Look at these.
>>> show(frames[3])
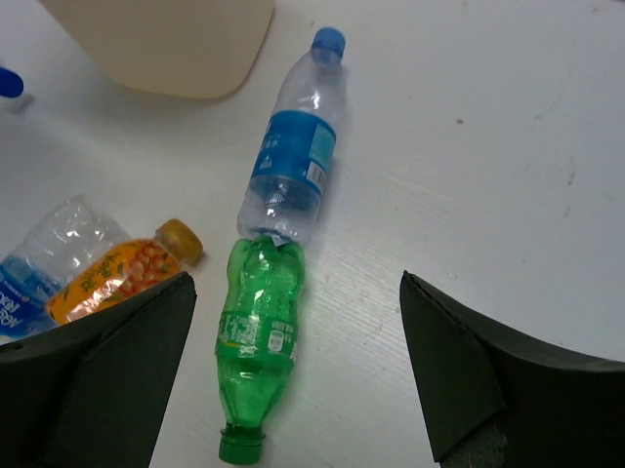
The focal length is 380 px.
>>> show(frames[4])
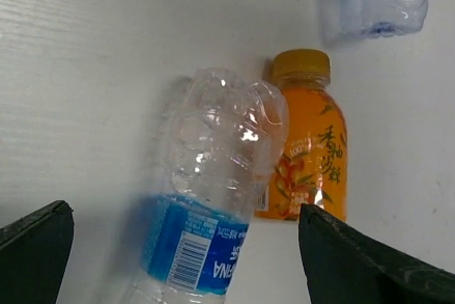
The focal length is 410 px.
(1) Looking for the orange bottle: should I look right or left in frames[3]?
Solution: left
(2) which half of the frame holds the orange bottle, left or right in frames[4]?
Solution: right
